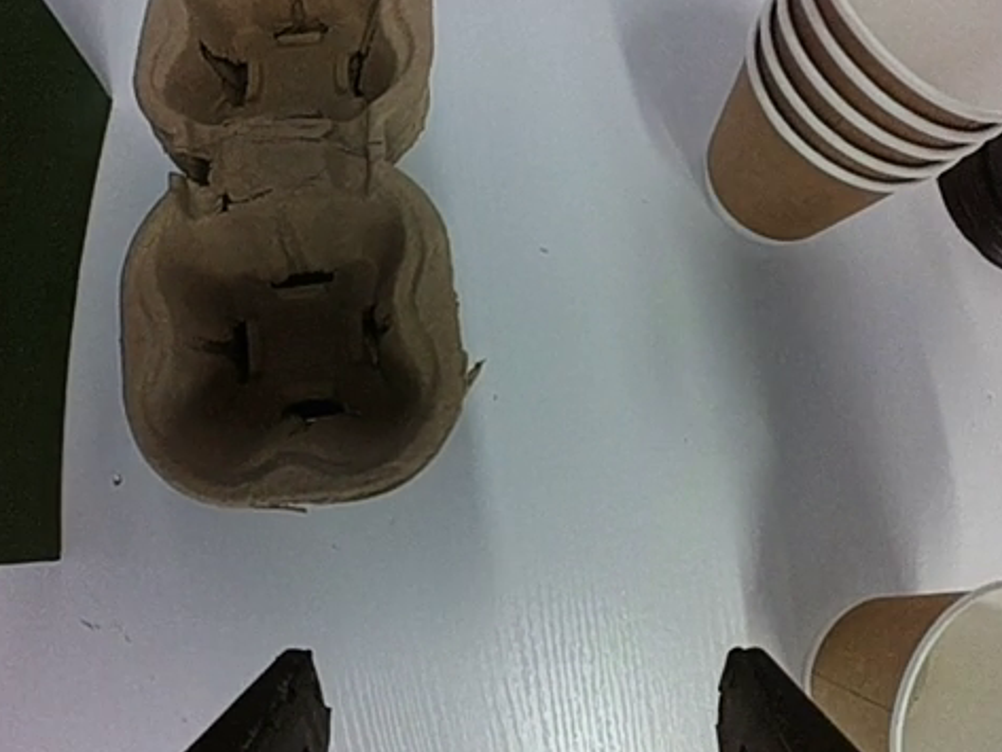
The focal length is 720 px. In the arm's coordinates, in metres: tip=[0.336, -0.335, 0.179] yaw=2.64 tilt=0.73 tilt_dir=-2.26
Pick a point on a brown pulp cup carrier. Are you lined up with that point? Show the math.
Brown pulp cup carrier: at (284, 225)
Spot straight below the gripper: (456, 581)
Offset right in the image ≈ -0.061 m
Offset up in the image ≈ 0.116 m
Image right, in the arm's axes = (cos(yaw), sin(yaw)) = (cos(2.64), sin(2.64)) = (-0.877, 0.481)
Image up, in the arm's axes = (-sin(yaw), cos(yaw)) = (-0.481, -0.877)
Move = offset right × image right + offset up × image up = -0.061 × (-0.877, 0.481) + 0.116 × (-0.481, -0.877) = (-0.002, -0.131) m
Goal = tip + move = (0.336, -0.335) + (-0.002, -0.131) = (0.334, -0.466) m
Distance to move = √((-0.002)² + (-0.131)²) = 0.131 m
Lined up (within 0.02 m)? 0.131 ≥ 0.02, so no
